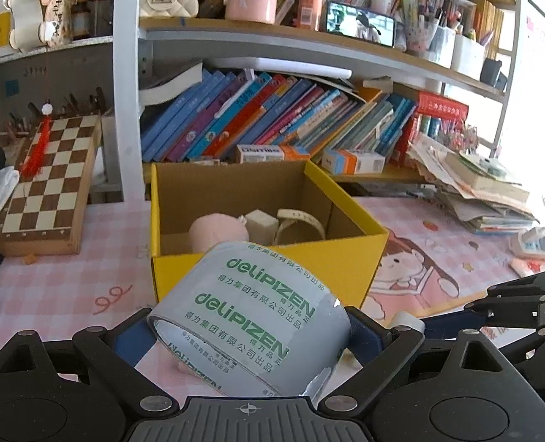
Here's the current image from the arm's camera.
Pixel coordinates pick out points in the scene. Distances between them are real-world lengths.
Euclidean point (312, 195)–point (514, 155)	77.5 cm
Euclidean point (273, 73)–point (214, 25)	17.4 cm
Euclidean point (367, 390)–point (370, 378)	0.5 cm
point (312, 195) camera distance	47.2 cm
